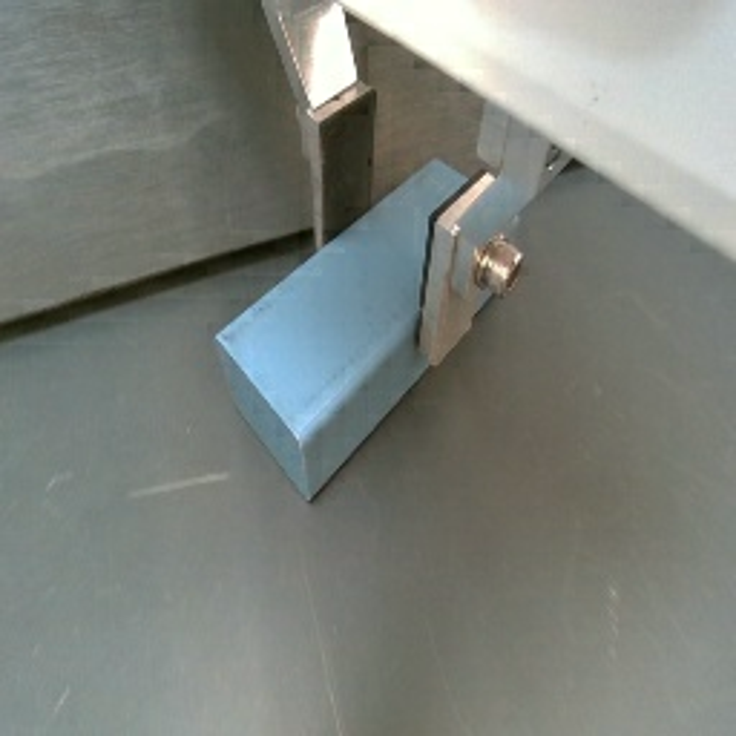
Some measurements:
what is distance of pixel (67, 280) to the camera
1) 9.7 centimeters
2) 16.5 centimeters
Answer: 2
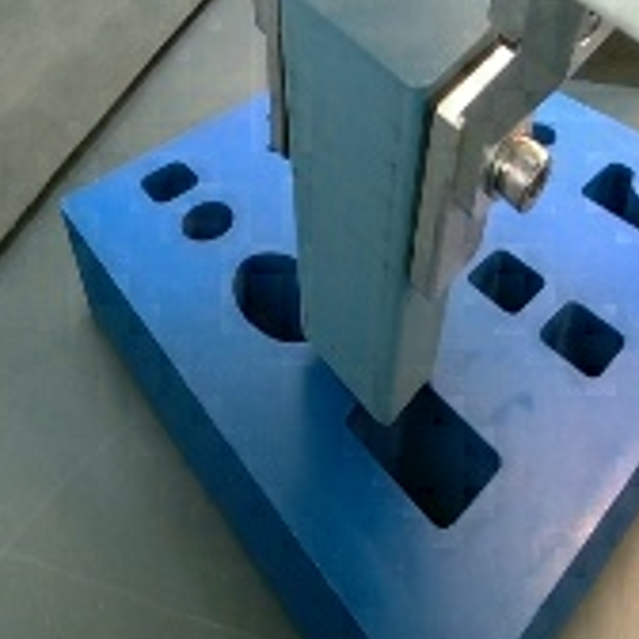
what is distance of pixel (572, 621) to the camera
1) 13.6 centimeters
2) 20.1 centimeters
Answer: 2
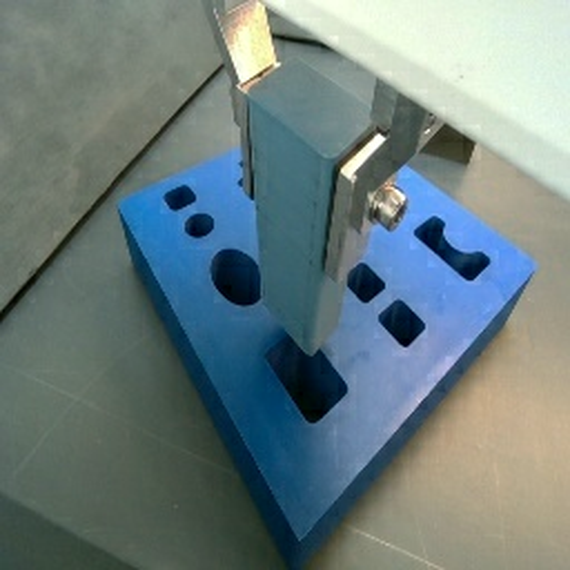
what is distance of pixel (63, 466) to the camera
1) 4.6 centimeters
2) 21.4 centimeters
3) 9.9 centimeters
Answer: 2
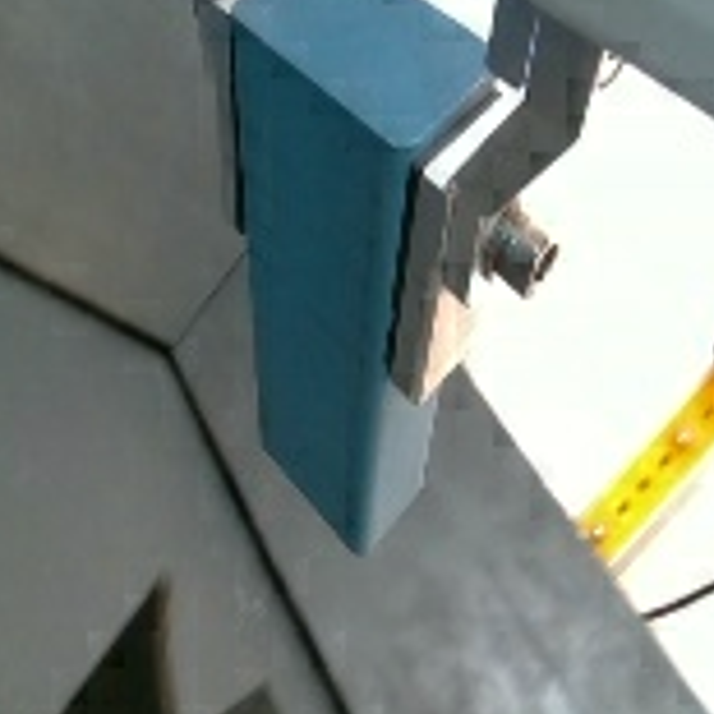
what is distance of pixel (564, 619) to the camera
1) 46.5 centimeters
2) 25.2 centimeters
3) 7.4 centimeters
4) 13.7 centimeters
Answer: 1
